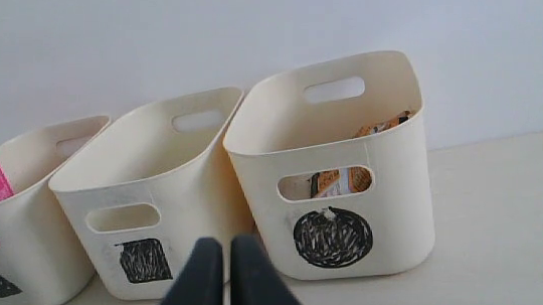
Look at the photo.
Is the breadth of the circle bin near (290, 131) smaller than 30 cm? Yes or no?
yes
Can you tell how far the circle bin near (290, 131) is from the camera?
approx. 64.1 cm
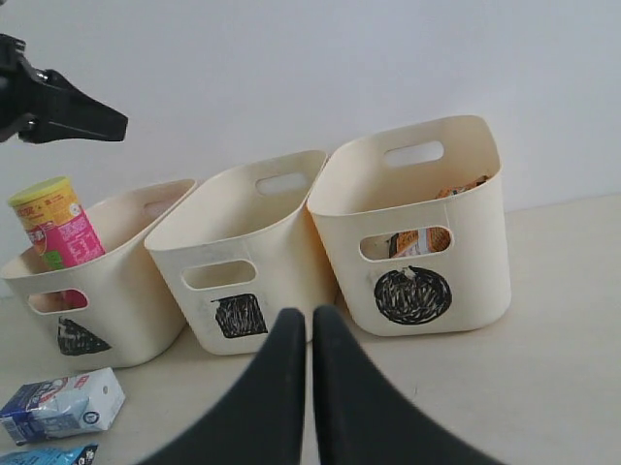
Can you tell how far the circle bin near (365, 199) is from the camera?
approx. 63.2 cm
